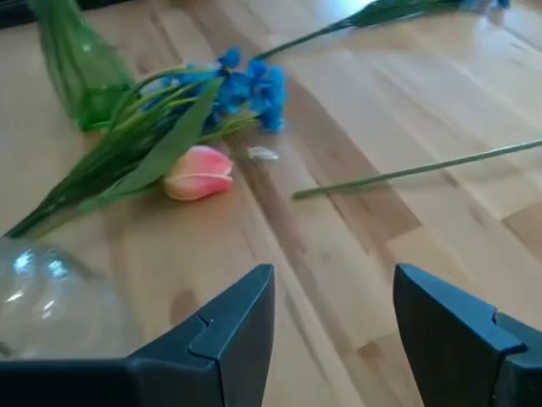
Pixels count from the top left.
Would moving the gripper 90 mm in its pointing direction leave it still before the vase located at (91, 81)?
yes
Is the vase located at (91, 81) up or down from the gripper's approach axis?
Go up.
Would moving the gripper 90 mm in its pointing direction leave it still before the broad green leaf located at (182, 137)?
yes
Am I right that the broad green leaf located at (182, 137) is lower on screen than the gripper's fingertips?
No.
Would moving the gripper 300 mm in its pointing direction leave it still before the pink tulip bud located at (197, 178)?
no
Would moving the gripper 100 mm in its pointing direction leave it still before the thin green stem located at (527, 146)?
yes
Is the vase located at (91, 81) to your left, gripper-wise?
yes
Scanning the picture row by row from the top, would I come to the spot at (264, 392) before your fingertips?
No.
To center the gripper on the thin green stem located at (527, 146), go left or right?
From what I can see, right.
